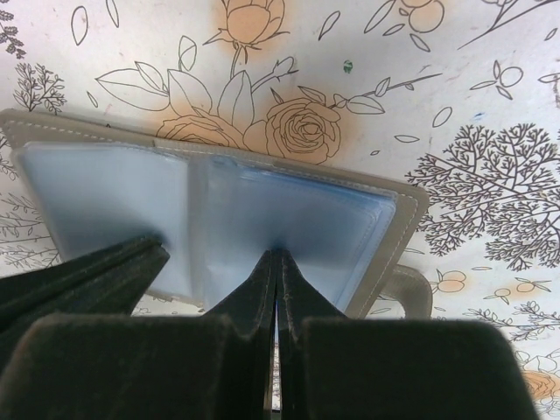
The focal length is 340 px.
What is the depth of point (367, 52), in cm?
9.8
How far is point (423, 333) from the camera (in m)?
0.033
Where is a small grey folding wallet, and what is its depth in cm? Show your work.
Position in the image: (106, 185)
Edges: (32, 194), (398, 260)
Span in the image = sqrt((398 - 32)^2 + (260 - 194)^2) = 372 px
True span ≈ 17.0 cm
Depth = focal length * true span / span in the image = 340 * 17.0 / 372 = 15.5 cm
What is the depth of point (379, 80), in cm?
10.3
